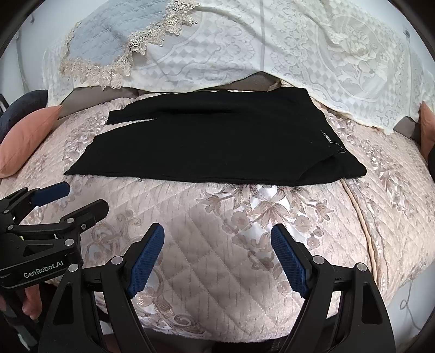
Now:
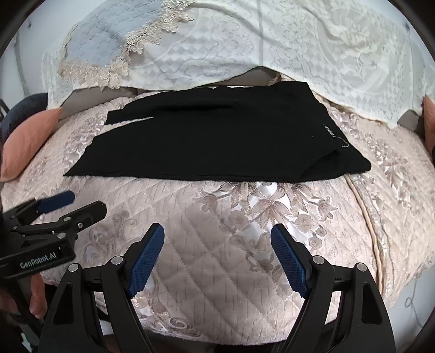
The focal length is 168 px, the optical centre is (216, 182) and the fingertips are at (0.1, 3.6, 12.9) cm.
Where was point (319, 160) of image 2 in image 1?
[316, 164]
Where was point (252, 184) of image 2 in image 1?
[254, 187]
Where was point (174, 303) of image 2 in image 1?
[178, 300]
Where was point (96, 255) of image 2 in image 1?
[99, 254]
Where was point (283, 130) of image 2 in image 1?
[283, 135]
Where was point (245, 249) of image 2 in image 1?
[247, 248]
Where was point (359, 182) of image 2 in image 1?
[354, 186]
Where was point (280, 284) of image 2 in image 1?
[280, 281]
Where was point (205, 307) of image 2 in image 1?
[209, 304]
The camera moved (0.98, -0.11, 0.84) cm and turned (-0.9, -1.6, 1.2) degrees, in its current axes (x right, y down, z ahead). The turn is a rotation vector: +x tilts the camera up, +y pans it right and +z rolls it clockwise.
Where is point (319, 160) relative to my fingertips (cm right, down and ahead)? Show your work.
Match in image 1: (316, 164)
Lens distortion: too large to triangulate
Depth ≈ 21.3 cm
Right of the camera ≈ 15.2 cm
Down from the camera ≈ -3.2 cm
Offset = (right, down, depth) - fingertips = (15.2, -3.2, 21.3) - (0.1, 3.6, 12.9) = (15.1, -6.8, 8.4) cm
Between the fingers? no
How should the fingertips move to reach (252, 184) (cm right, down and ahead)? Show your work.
Match in image 1: (254, 187)
Lens distortion: small
With the camera's turn undone = (254, 187) rotated by (0.9, 1.6, -1.2) degrees = (259, 184)
Parallax in x = 259 - 252 = 7 px, too small to triangulate
Depth ≈ 21.0 cm
Right of the camera = (x - centre x) · depth / focal length = (252 - 216) · 21.0 / 168 = 4.5 cm
Down from the camera = (y - centre y) · depth / focal length = (184 - 182) · 21.0 / 168 = 0.2 cm
Offset = (right, down, depth) - fingertips = (4.5, 0.2, 21.0) - (0.1, 3.6, 12.9) = (4.4, -3.4, 8.1) cm
Between the fingers? no
